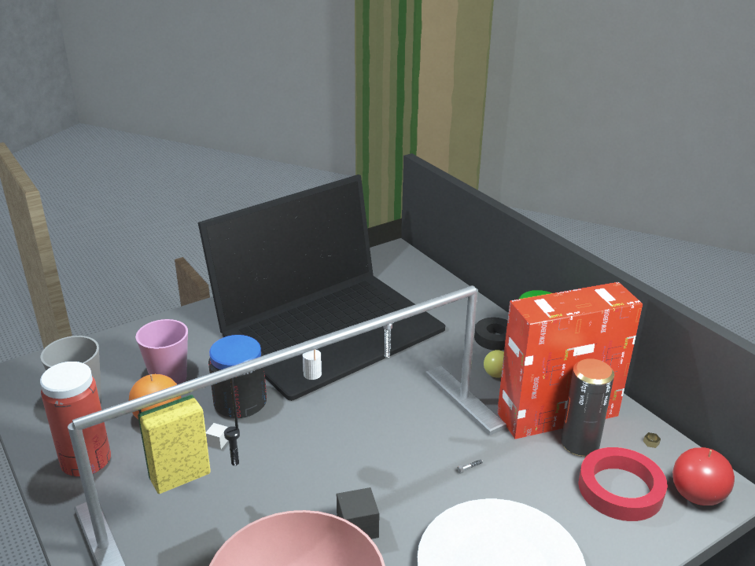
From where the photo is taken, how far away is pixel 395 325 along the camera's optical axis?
1.358m

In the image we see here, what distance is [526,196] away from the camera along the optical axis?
12.569 ft

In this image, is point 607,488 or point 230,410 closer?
point 607,488

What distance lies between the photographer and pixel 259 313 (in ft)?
4.494

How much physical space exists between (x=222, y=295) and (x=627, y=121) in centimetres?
262.4

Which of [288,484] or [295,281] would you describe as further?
[295,281]

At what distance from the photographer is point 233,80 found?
420.7 centimetres

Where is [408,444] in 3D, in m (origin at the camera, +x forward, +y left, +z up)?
(1.129, -0.044, -0.226)

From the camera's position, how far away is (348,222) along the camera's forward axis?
1436mm

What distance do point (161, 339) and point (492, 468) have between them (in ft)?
1.769

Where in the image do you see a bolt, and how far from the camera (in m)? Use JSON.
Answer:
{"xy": [232, 437], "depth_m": 0.976}

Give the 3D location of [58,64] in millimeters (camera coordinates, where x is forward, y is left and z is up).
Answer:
(4556, 1802, 1234)

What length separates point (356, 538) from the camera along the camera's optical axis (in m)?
0.917

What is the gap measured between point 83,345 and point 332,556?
0.506 metres

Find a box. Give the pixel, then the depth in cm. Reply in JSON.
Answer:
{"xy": [557, 347], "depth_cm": 107.4}

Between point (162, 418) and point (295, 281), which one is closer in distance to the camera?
point (162, 418)

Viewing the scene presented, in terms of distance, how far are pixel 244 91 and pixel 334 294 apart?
3019mm

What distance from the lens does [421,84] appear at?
2897 millimetres

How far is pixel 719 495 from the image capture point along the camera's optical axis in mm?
1003
